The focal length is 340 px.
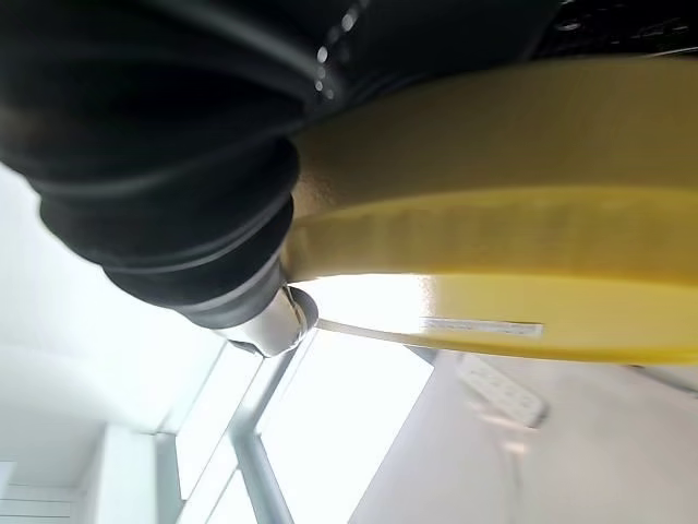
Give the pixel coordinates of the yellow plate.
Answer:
(513, 218)

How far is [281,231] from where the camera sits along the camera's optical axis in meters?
0.07

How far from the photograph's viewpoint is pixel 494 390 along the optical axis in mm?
880

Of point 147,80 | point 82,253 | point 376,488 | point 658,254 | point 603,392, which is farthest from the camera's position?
point 376,488

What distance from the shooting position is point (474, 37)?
64 mm

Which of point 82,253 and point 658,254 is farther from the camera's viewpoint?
point 658,254

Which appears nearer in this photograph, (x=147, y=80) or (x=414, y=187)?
(x=147, y=80)

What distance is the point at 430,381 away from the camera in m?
1.03

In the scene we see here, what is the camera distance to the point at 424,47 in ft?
0.21

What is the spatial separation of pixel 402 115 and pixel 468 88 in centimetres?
1.4

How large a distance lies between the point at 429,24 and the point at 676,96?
0.04 m

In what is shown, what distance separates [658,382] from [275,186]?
887 mm

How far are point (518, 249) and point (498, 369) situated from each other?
924mm

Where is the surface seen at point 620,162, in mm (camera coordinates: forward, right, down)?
(72, 61, -25)

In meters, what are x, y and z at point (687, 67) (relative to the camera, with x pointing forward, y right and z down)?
(0.060, 0.064, -0.039)

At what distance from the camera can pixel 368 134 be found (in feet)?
0.26

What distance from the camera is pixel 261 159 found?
0.06 metres

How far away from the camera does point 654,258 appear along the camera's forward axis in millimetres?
85
